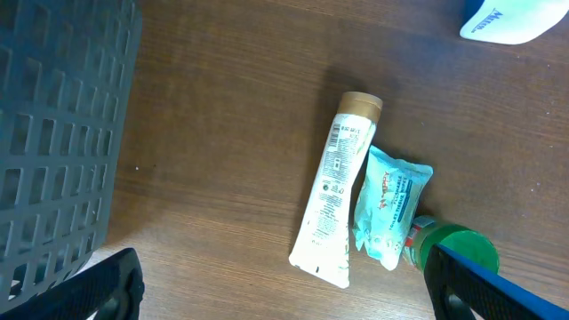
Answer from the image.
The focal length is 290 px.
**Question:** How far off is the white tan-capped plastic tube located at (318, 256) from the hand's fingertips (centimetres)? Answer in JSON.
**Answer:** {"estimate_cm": 25}

